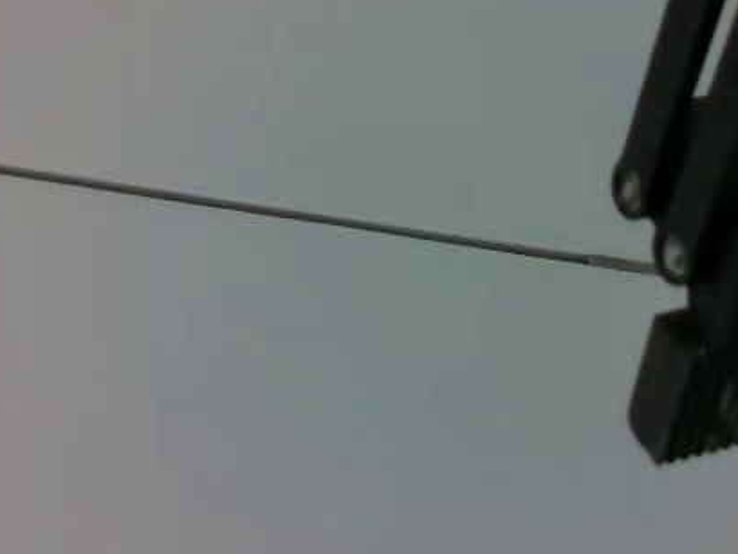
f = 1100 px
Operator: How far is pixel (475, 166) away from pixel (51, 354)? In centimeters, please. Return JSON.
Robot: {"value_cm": 16.0}
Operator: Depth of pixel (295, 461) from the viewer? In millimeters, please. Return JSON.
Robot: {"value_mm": 369}
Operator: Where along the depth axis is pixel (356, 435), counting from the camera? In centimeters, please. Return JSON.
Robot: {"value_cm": 37.0}
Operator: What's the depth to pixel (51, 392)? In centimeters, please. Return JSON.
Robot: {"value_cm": 37.8}
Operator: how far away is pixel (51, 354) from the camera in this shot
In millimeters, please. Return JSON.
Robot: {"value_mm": 381}
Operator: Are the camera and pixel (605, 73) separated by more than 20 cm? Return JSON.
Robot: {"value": true}
